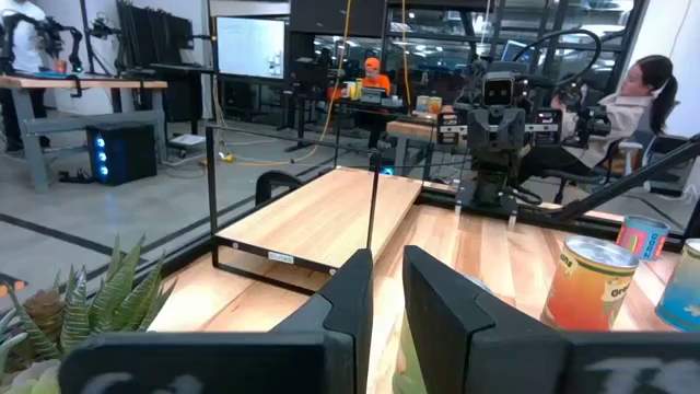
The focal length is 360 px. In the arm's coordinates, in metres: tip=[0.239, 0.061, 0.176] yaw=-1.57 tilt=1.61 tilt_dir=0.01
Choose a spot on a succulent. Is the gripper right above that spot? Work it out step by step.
Succulent: pixel (59, 322)
Where the gripper would land: below the image
Error right in the image ~ -0.174 m
Error up in the image ~ 0.075 m
Image right, in the arm's axes = (cos(yaw), sin(yaw)) = (cos(-1.57), sin(-1.57)) = (0.001, -1.000)
Image up, in the arm's axes = (-sin(yaw), cos(yaw)) = (1.000, 0.001)
Move = error right * image right + error up * image up = -0.174 * (0.001, -1.000) + 0.075 * (1.000, 0.001) = (0.075, 0.174) m
Target = tip + move = (0.239, 0.061) + (0.075, 0.174) = (0.314, 0.235) m
Length of the move = sqrt(0.075**2 + 0.174**2) = 0.189 m
Lined up (within 0.02 m)? 0.189 >= 0.02, so no
